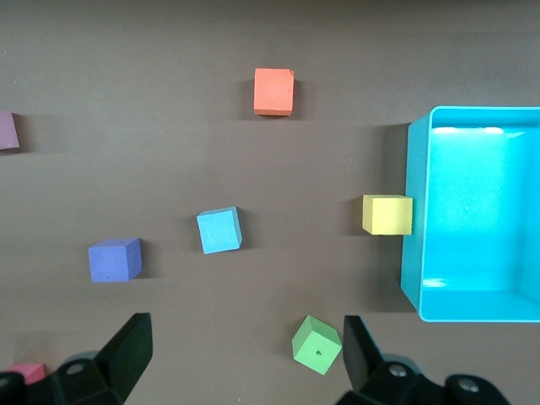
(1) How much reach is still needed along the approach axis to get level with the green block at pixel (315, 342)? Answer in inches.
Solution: 14.1 in
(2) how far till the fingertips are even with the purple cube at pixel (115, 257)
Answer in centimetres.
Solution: 36.5 cm
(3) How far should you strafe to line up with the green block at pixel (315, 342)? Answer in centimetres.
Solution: 8.8 cm right
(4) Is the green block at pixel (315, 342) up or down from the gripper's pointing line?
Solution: Down
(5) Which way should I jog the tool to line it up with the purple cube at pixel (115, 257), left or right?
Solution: Left
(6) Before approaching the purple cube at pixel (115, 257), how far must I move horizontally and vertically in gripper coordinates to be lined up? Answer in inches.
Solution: 9.6 in left, 2.8 in down
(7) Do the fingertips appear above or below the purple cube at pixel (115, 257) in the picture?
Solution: Below
